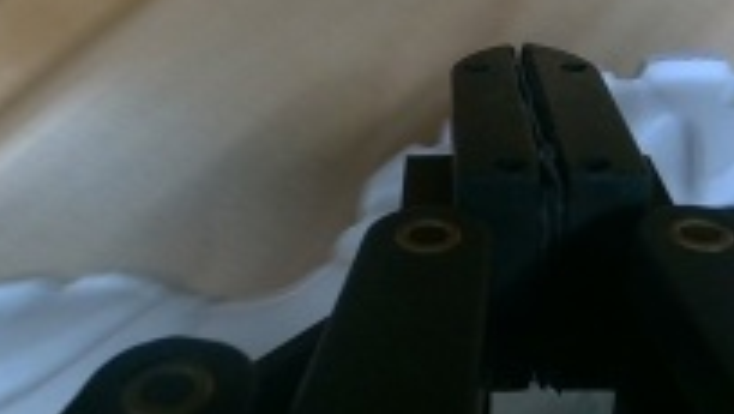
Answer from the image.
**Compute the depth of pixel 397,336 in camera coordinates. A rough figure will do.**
7 cm.

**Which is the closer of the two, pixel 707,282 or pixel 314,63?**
Pixel 707,282.

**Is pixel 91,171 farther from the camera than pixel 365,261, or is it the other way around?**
Pixel 91,171.

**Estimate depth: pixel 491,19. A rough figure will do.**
18 cm.

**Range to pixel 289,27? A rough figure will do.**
19 cm.

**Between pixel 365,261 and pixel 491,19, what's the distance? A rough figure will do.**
12 cm.

